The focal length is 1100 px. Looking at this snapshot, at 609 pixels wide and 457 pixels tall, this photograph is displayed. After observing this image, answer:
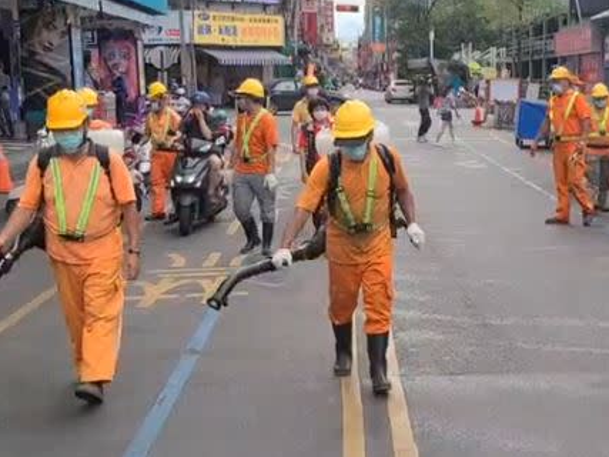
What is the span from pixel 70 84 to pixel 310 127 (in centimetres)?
1479

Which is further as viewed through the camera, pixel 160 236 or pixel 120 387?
pixel 160 236

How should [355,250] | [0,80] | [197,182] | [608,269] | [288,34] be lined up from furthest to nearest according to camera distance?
1. [288,34]
2. [0,80]
3. [197,182]
4. [608,269]
5. [355,250]

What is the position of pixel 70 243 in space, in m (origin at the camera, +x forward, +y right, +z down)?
(6.35, -1.32, 0.09)

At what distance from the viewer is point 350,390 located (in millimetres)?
6567

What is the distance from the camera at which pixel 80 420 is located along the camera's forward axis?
6.16 metres

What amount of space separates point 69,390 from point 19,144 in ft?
59.0

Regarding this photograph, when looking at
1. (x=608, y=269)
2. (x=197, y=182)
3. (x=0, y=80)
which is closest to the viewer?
(x=608, y=269)

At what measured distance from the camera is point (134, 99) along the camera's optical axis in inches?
1320

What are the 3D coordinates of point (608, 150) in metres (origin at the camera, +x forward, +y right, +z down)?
(14.29, 4.03, -1.04)

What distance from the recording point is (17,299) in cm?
985

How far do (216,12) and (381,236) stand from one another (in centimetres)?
5428

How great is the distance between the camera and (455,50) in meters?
79.2

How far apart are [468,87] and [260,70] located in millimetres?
12689

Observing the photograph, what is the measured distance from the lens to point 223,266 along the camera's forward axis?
1120 centimetres

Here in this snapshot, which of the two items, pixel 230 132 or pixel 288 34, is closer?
pixel 230 132

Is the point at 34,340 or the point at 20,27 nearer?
the point at 34,340

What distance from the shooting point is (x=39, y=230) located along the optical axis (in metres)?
6.71

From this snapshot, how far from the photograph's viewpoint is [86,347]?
6226 millimetres

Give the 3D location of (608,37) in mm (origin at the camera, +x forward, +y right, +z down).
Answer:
(30523, 8601, -5412)

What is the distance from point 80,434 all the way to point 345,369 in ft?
5.70

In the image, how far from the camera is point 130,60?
35639mm

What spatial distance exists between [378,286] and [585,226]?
298 inches
